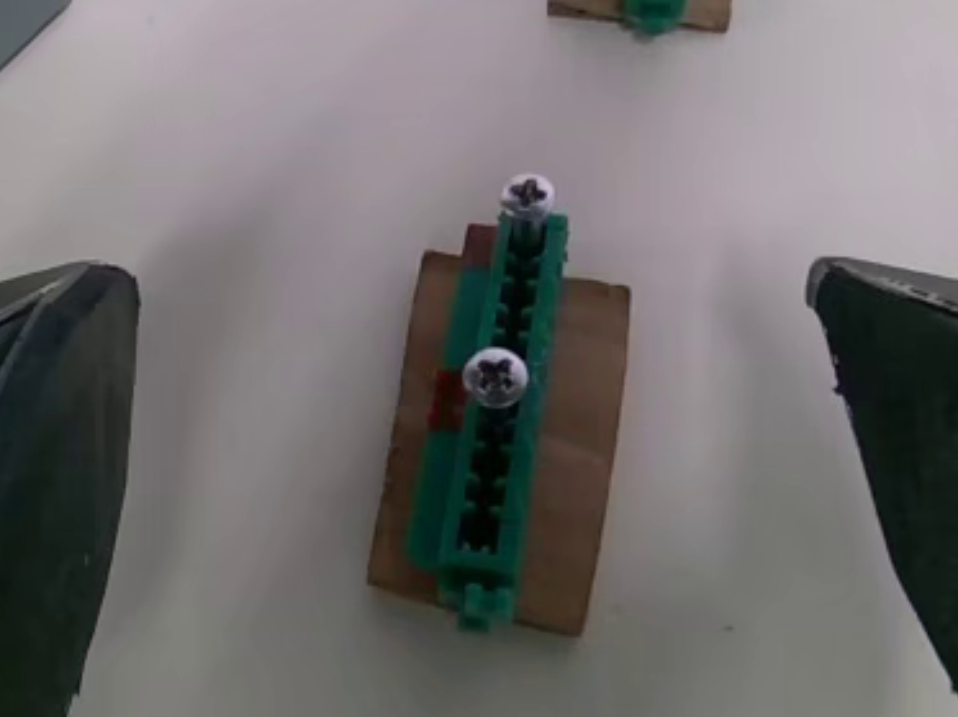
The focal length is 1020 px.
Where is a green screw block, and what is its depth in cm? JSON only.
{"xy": [471, 507], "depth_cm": 9.9}
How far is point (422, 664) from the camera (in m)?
0.103
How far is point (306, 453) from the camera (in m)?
0.115
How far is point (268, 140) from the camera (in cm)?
14.2
